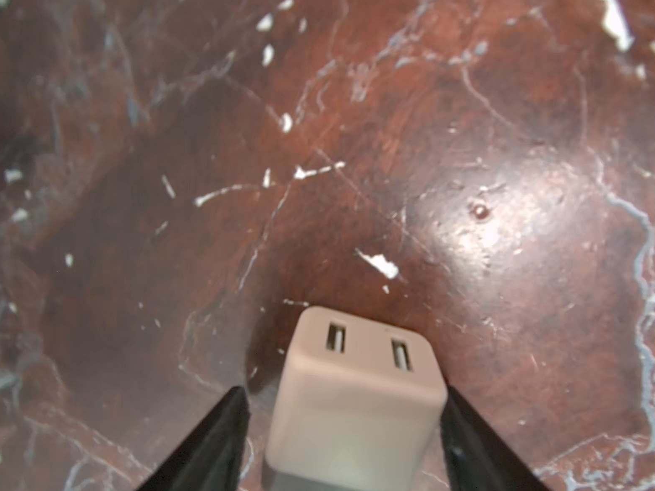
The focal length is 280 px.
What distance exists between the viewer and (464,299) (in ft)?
0.271

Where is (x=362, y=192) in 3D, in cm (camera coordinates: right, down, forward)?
(1.0, -1.3, 7.6)

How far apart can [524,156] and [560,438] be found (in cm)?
9.4

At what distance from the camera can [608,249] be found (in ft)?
0.240

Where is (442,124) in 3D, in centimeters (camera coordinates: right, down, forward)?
(2.9, -2.8, 6.9)

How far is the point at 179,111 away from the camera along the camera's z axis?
7.5cm

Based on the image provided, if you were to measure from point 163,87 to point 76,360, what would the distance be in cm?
9.6

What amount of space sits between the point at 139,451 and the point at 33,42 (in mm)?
133

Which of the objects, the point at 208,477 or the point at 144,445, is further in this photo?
the point at 144,445

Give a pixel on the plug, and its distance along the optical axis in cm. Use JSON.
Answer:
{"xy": [356, 384], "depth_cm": 6.6}

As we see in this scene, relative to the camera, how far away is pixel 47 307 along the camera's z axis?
0.101 meters

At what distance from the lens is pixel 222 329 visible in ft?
0.314

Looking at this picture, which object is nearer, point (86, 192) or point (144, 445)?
point (86, 192)

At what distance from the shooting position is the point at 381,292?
85 mm

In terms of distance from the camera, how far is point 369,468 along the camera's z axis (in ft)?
0.236

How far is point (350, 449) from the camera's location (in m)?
0.071

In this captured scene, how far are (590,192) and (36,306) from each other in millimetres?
171
